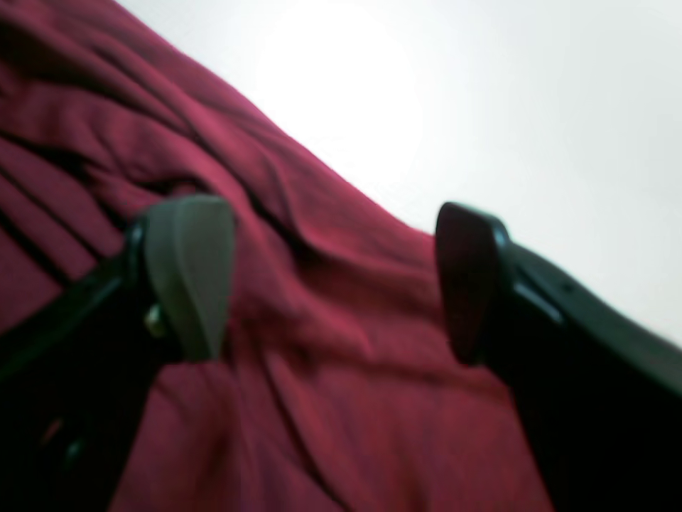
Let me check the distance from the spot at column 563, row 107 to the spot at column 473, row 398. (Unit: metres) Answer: around 0.160 m
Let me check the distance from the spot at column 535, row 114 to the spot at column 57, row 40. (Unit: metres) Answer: around 0.230 m
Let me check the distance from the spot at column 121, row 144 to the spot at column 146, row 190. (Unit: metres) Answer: around 0.023 m
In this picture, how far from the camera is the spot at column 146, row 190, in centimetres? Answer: around 15.6 cm
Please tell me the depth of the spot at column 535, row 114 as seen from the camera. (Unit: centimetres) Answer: around 20.9 cm
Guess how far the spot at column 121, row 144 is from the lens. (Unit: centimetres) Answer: around 15.8 cm
